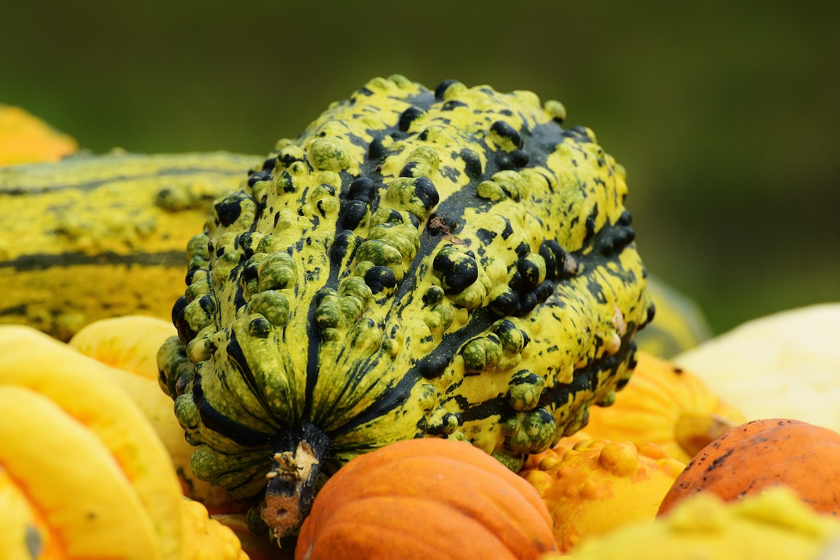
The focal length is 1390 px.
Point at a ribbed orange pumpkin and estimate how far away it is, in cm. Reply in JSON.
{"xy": [426, 509], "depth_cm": 30.3}
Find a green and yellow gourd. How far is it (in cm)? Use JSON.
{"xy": [403, 291], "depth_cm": 35.4}
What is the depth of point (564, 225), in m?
0.395
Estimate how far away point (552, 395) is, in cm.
37.8
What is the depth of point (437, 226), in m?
0.367
